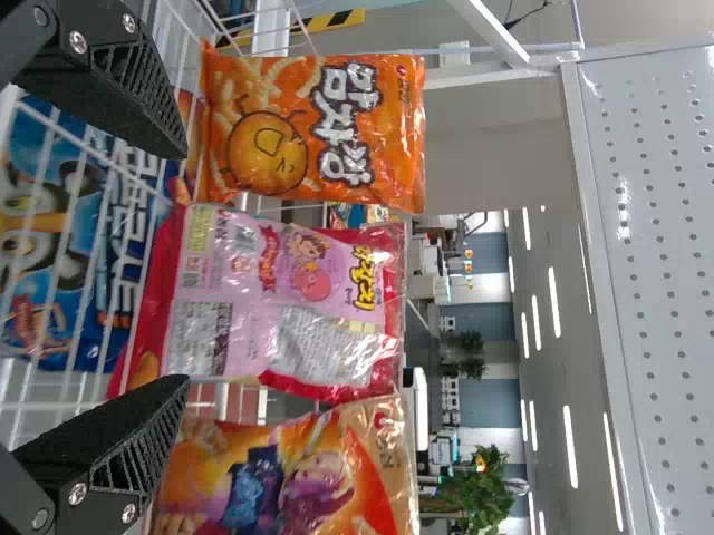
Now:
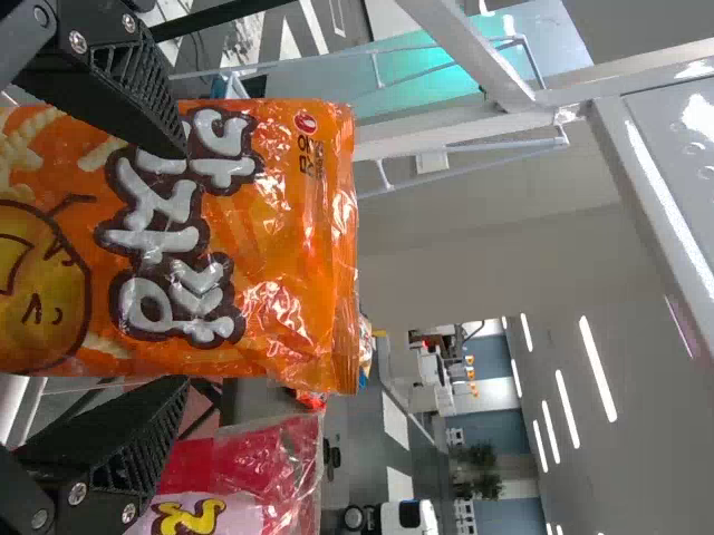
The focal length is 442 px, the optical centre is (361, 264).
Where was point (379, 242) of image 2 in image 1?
hidden
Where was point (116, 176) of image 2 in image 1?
[314, 101]
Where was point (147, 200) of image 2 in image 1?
[330, 114]
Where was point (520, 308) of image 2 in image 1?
[521, 201]
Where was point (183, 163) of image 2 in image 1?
[344, 94]
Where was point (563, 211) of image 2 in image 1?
hidden
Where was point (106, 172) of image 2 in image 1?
[310, 98]
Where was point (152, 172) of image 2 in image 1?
[331, 98]
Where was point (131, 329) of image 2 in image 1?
[324, 176]
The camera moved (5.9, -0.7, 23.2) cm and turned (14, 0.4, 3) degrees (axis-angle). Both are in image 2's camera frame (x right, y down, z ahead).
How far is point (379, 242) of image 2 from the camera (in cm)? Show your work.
Same point in image 1: hidden, so can't triangulate
Depth by eye: about 157.0 cm
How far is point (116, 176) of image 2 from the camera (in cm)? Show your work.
Same point in image 1: (314, 101)
Lens distortion: small
Corrected for the turn = (314, 101) rotated by (-14, -0.4, -3) degrees = (308, 218)
Disparity in x = 308 - 116 = 192 px
Pixels from centre = 308 - 361 = -53 px
Depth = (focal length * move right - pixels from centre * move ahead) / disparity = (442 * 5.9 - (-53) * 23.2) / 192 = (2607.8 - (-1229.6)) / 192 = 3837.4 / 192 = 20.0 cm
